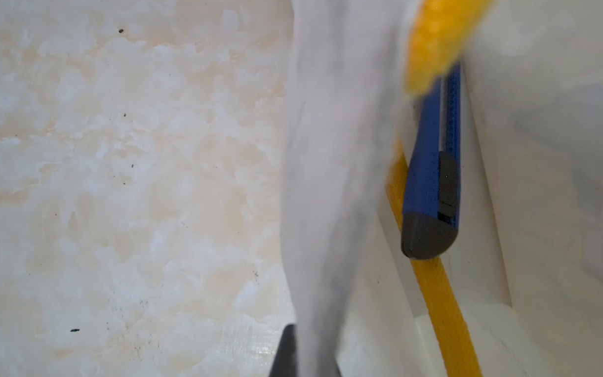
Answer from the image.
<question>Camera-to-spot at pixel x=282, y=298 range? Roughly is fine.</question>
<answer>27 centimeters</answer>
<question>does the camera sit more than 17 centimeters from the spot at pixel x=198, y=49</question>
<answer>yes</answer>
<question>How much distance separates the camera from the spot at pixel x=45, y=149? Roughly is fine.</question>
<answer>27 centimeters</answer>
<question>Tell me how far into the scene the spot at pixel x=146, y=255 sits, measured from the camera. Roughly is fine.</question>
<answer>28 centimeters</answer>
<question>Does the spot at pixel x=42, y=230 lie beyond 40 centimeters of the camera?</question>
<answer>no</answer>
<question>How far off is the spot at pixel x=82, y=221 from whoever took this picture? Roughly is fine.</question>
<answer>28 centimeters</answer>
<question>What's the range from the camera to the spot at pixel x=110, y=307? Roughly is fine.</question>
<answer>29 centimeters</answer>
